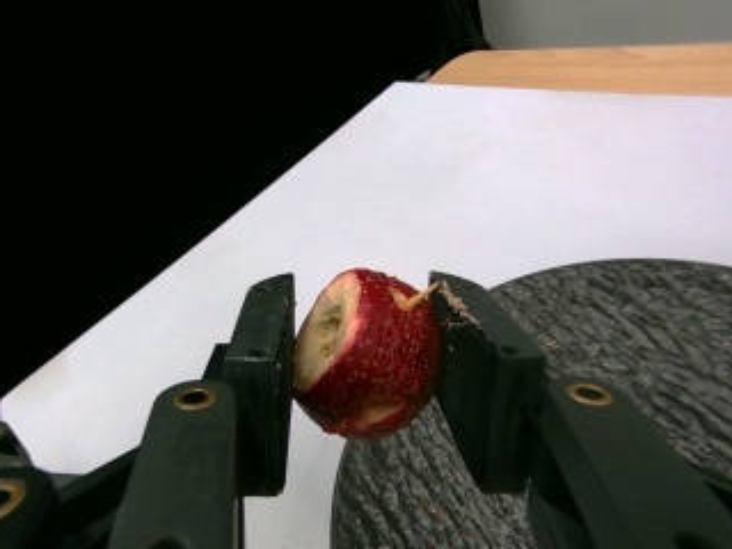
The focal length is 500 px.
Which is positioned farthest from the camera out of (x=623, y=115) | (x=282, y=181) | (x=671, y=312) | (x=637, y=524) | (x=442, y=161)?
(x=282, y=181)

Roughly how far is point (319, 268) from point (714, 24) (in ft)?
3.838

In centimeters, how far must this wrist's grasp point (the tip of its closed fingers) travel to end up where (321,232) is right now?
29.1

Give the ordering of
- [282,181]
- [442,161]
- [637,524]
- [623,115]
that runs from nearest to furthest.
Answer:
[637,524] < [623,115] < [442,161] < [282,181]

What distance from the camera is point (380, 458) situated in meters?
0.218

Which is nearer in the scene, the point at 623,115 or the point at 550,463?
the point at 550,463

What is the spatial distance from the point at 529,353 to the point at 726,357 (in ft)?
0.555

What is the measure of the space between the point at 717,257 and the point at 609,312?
64 mm

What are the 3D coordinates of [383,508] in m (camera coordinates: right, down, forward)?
(0.007, 0.096, 0.203)

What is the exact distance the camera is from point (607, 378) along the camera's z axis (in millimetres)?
210

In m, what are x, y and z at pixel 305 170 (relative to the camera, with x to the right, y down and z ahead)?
(-0.060, -0.102, 0.483)

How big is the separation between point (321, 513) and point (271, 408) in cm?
18.8

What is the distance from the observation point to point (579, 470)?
56mm

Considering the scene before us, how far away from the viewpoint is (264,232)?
43.6 centimetres

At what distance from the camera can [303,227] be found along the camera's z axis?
16.38 inches

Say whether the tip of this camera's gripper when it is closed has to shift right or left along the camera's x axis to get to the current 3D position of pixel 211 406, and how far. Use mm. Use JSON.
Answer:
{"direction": "left", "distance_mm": 19}

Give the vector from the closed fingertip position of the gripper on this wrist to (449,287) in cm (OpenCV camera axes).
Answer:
(1.5, -0.4, -2.4)

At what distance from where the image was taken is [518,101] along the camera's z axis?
410 mm

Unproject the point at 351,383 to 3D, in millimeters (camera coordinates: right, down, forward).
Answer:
(-3, 18, 81)

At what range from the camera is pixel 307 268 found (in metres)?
0.372

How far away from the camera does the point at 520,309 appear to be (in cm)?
24.2

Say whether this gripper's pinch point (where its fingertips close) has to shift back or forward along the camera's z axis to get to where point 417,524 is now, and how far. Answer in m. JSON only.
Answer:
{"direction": "forward", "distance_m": 0.085}

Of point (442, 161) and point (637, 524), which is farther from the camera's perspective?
point (442, 161)

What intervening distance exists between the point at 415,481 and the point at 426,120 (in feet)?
1.088

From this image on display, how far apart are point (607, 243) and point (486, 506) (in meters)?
0.155

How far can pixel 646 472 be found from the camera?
2.09 inches

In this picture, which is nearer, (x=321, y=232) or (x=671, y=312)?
(x=671, y=312)
